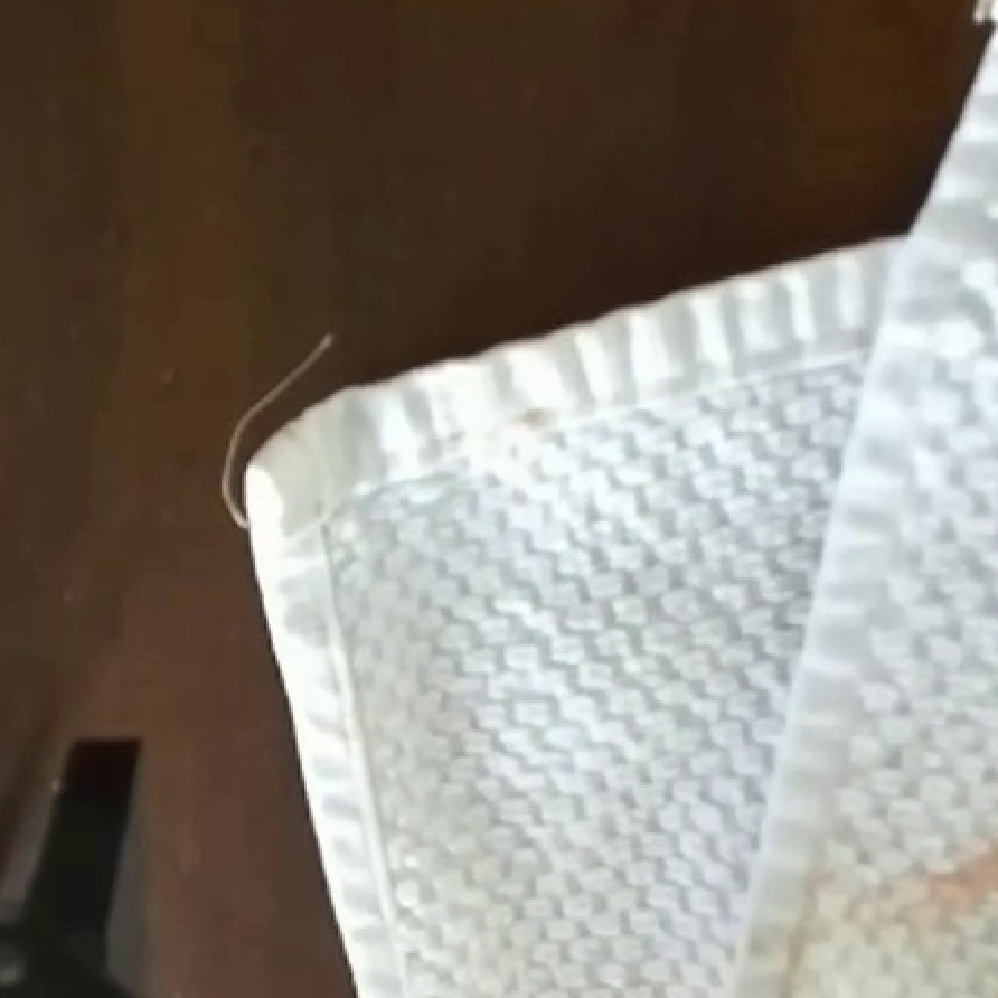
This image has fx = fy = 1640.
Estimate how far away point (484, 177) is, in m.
0.194
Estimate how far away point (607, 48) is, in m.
0.186
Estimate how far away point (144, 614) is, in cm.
22.4
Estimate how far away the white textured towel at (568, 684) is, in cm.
20.0
